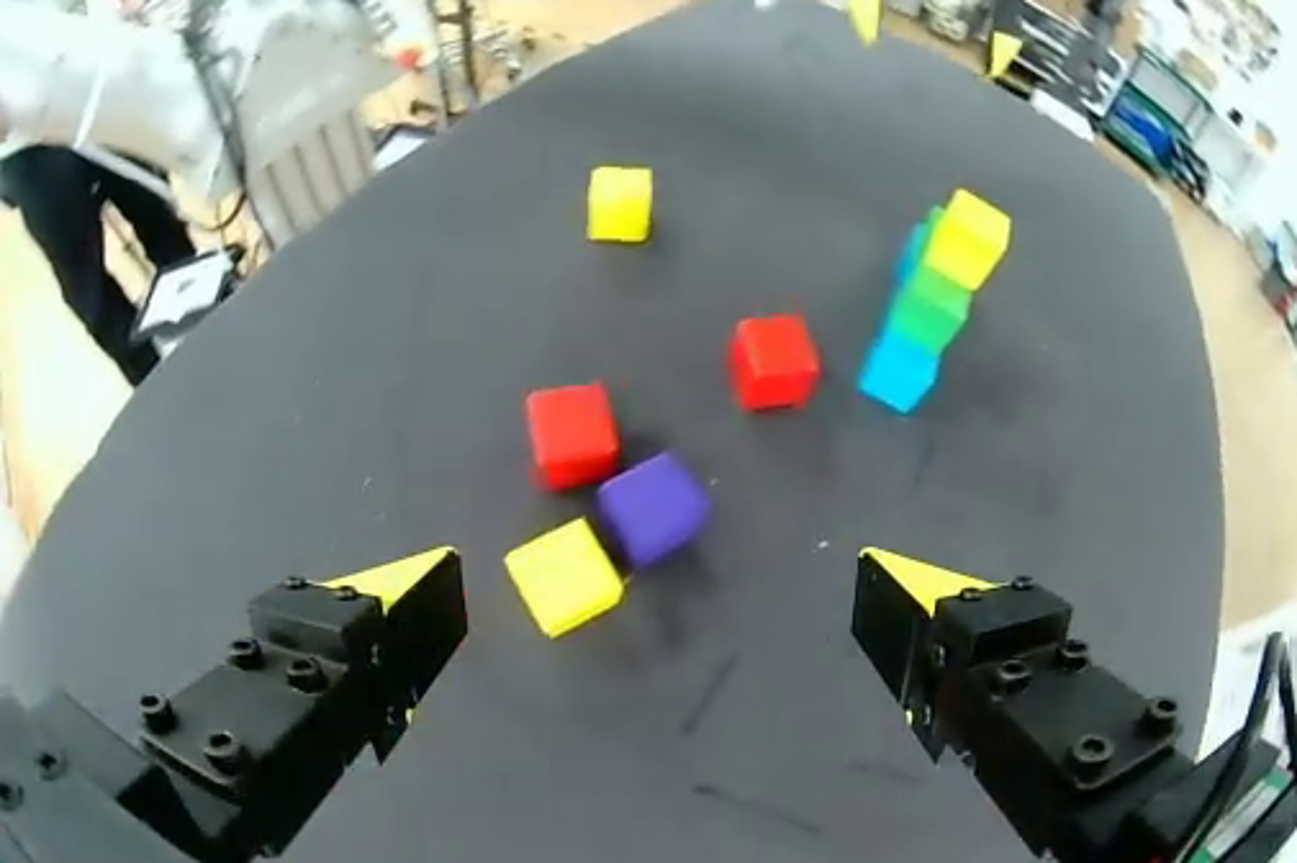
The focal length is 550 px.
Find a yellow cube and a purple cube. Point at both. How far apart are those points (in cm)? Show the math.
Yellow cube: pixel (563, 576), depth ≈ 17.1 cm
Purple cube: pixel (653, 504), depth ≈ 19.0 cm
Gap in the image plane ≈ 3.7 cm
Depth gap = 19.0 − 17.1 = 1.9 cm
Straight-line distance = √(gap in the image plane² + depth gap²) = √(3.7² + 1.9²) = 4.2 cm
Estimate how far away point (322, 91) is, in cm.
45.0
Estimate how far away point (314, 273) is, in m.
0.271
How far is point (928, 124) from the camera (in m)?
0.442
